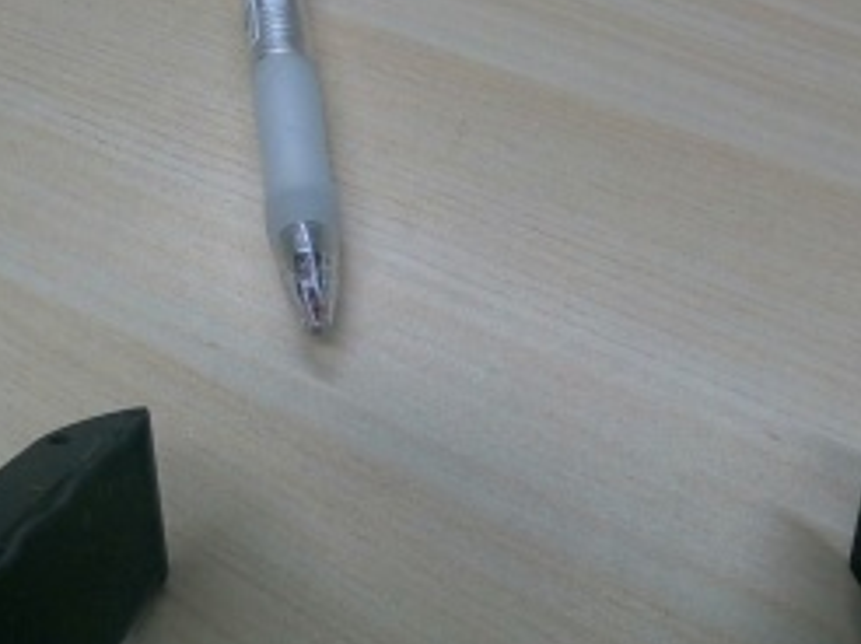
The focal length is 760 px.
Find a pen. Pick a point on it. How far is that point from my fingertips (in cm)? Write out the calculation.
Where the fingertips would meet: pixel (499, 435), depth ≈ 11.2 cm
Pen: pixel (288, 92), depth ≈ 13.0 cm
Ahead = object depth − fingertip depth = 13.0 − 11.2 = 1.8 cm
Right of the fingertips ≈ -3.5 cm
Down from the fingertips ≈ -5.8 cm
Straight-line distance = √(ahead² + right² + down²) = √(1.8² + (-3.5)² + (-5.8)²) = 7.0 cm
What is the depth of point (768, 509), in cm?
10.6
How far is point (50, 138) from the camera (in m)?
0.138
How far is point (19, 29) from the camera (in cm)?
15.2
